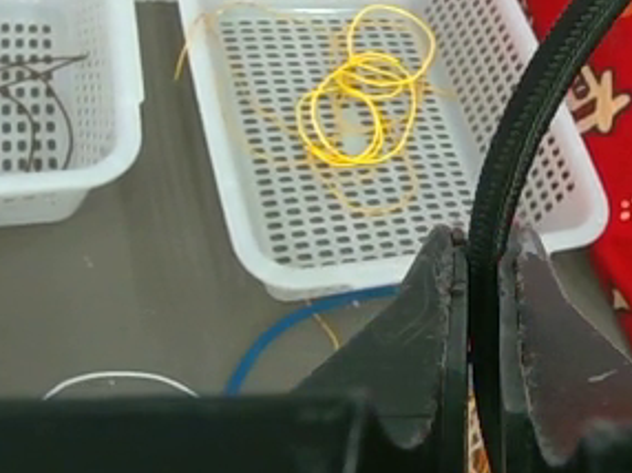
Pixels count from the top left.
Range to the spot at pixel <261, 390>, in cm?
59.4 cm from the camera.
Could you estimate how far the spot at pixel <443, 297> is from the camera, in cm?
10.9 cm or so.
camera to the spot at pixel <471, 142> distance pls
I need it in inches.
28.2 in from the camera.
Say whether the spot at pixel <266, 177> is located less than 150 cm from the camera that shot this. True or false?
true
